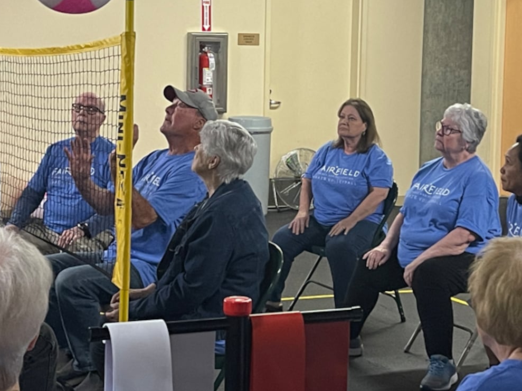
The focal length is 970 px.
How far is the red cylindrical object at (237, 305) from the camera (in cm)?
237.3
